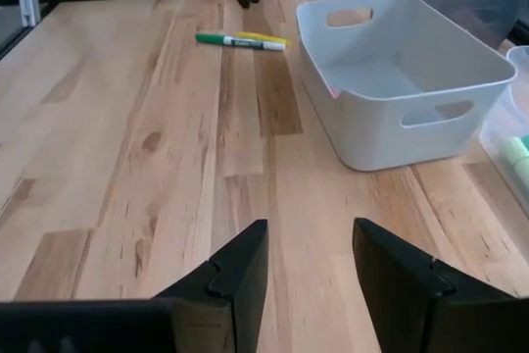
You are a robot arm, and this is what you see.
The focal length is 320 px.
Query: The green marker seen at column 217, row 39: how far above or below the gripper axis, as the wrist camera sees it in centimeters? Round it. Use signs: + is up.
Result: +8
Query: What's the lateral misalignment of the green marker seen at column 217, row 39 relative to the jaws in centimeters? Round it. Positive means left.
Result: +11
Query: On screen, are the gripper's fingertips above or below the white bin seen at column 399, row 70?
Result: below
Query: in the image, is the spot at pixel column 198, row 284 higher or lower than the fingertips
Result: lower
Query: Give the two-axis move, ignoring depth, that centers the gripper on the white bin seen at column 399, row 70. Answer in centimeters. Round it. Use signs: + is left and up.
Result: -13, +4
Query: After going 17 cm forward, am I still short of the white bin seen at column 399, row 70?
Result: yes
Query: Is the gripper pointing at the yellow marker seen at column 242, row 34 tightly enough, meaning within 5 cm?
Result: no
